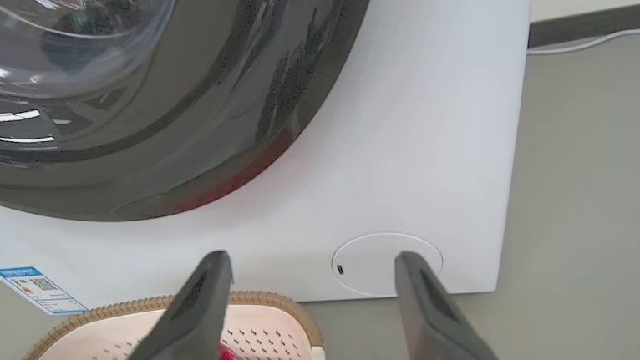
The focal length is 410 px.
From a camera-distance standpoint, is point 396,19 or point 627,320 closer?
point 396,19

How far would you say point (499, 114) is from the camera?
281mm

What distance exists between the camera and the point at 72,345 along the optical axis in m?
0.393

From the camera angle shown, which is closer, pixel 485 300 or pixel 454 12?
pixel 454 12

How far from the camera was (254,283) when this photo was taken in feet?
1.470

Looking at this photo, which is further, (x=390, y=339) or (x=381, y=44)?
(x=390, y=339)

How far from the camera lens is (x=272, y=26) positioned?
0.722 feet

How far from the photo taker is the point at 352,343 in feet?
1.371

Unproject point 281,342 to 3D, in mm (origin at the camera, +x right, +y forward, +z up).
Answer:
(-36, 377, -152)

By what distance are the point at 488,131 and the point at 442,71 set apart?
61 mm

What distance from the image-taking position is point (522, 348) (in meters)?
0.382

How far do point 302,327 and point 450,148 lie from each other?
0.181 m

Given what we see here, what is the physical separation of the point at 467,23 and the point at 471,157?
103 mm

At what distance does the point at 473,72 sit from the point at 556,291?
0.275 m

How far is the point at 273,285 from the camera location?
17.62 inches

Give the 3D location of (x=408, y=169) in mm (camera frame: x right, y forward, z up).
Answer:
(69, 320, 8)

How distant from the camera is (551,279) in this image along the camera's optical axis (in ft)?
1.395

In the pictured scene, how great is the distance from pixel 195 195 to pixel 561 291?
0.365 m

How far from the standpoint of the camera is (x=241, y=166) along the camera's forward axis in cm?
27.9

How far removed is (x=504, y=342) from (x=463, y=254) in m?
0.094

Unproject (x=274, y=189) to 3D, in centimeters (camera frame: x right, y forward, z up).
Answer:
(-3.8, 34.7, -0.9)
